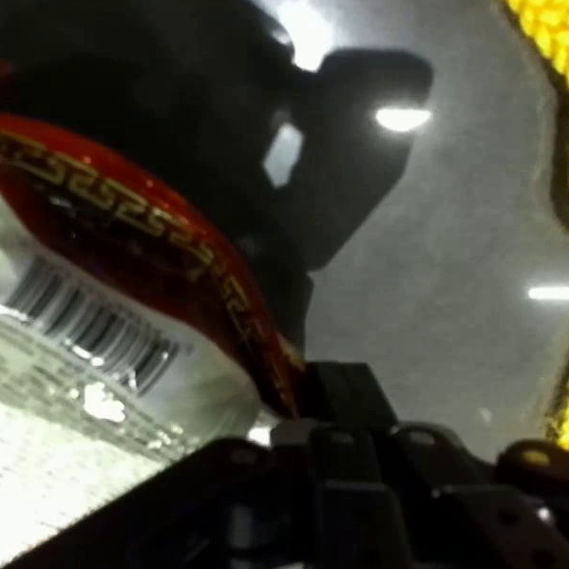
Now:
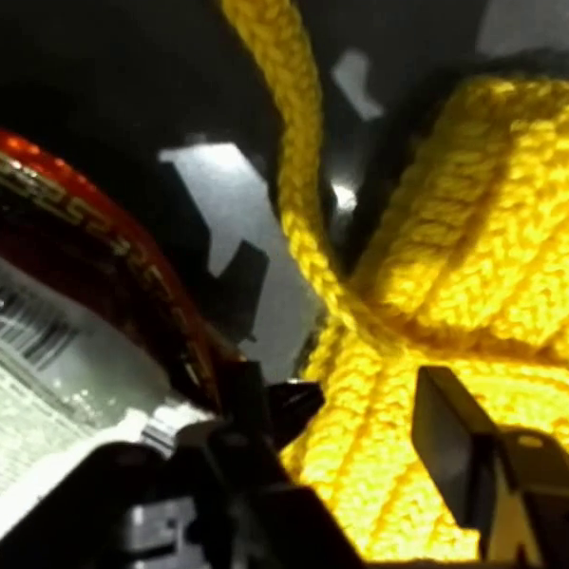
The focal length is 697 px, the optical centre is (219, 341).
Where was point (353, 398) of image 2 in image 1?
out of view
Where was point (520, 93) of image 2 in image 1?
out of view
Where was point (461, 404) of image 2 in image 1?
moved
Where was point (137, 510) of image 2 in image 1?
on the gripper
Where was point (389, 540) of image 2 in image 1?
out of view
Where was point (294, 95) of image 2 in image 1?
out of view
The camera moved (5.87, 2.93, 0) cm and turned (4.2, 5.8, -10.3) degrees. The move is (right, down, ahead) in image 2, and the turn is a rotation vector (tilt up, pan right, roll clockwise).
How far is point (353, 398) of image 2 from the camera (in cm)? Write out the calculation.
In image 1: out of view, so can't triangulate
Depth by eye ≈ 21.1 cm
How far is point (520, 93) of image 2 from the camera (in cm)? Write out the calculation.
In image 1: out of view, so can't triangulate
Depth by eye ≈ 16.9 cm
